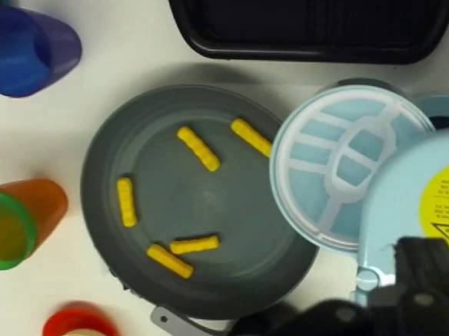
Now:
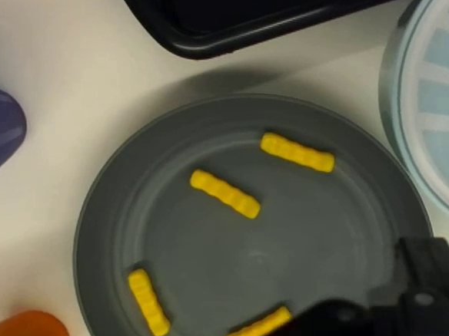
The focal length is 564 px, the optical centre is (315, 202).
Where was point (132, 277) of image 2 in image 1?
[121, 181]
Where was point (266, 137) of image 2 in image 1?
[236, 121]
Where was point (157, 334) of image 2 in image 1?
[126, 224]
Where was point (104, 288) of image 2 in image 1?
[100, 183]
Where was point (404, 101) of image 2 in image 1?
[282, 150]
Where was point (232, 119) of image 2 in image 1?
[218, 102]
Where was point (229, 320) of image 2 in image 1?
[177, 232]
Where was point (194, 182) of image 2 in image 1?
[180, 134]
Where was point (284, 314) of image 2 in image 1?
[214, 240]
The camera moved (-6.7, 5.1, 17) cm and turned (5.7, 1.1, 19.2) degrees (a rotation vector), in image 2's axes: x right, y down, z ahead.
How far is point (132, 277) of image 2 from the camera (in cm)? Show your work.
In image 1: (121, 181)
Lens distortion: small
With the camera's turn undone = (121, 181) rotated by (-5.7, -1.1, -19.2) degrees = (121, 304)
Parallax in y = 304 - 277 = 27 px
Pixels from centre = 304 - 202 = 102 px
Depth = (focal length * move down - pixels from centre * move ahead) / parallax = (564 * 5.1 - 102 * 17) / 27 = (2876.4 - 1734) / 27 = 1142.4 / 27 = 42.3 cm
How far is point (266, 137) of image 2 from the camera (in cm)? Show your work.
In image 1: (236, 121)
Lens distortion: small
With the camera's turn undone = (236, 121) rotated by (-5.7, -1.1, -19.2) degrees = (213, 209)
Parallax in y = 209 - 137 = 72 px
Pixels from centre = 209 - 202 = 7 px
Depth = (focal length * move down - pixels from centre * move ahead) / parallax = (564 * 5.1 - 7 * 17) / 72 = (2876.4 - 119) / 72 = 2757.4 / 72 = 38.3 cm
